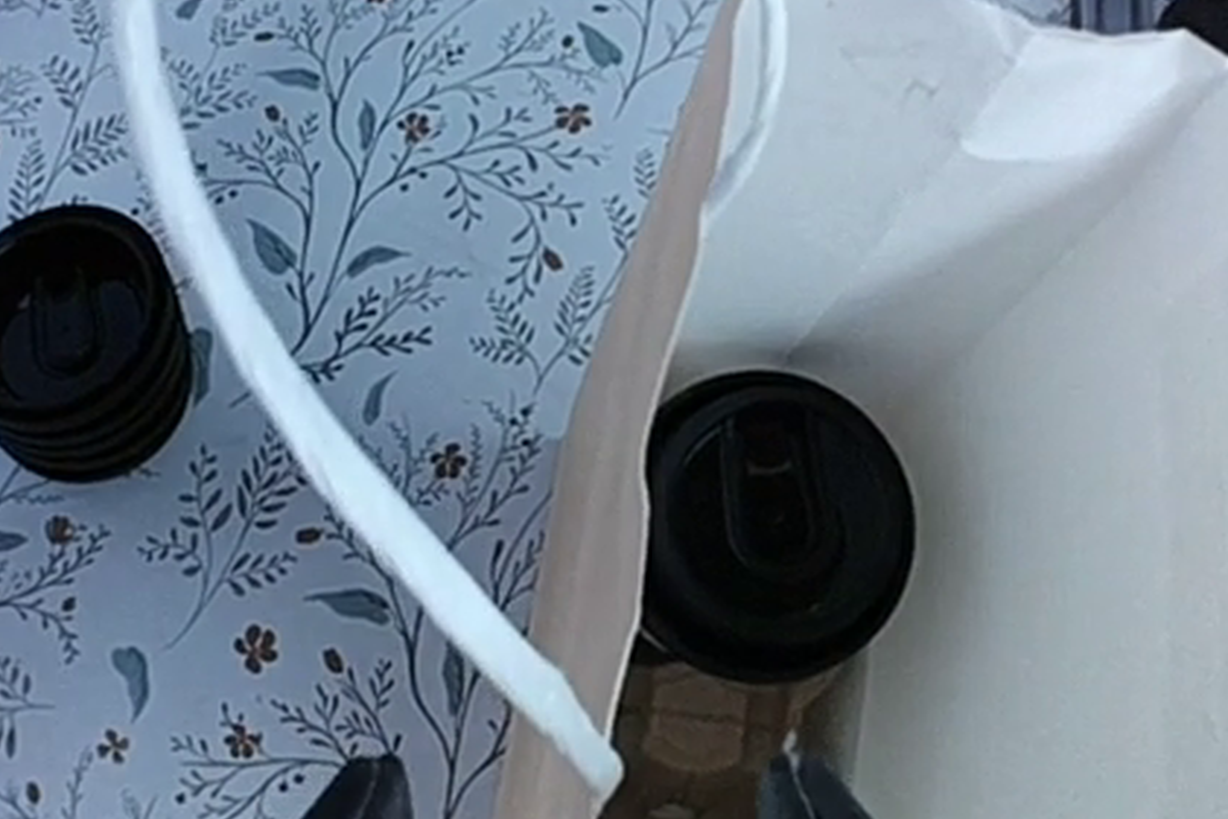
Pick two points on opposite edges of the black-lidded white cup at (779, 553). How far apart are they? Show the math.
Actual size ≈ 8.7 cm
Edge pixels: (774, 684), (787, 373)
Size in pixels = √((787 - 774)² + (684 - 373)²) = 311 px
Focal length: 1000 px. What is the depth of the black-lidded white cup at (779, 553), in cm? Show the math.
Distance = focal length × actual size / size in pixels = 1000 × 8.7 / 311 = 28.0 cm
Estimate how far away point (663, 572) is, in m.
0.252
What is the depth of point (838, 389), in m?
0.305
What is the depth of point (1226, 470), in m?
0.175
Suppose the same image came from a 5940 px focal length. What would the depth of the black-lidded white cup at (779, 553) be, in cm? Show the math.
Distance = focal length × actual size / size in pixels = 5940 × 8.7 / 311 = 166.2 cm
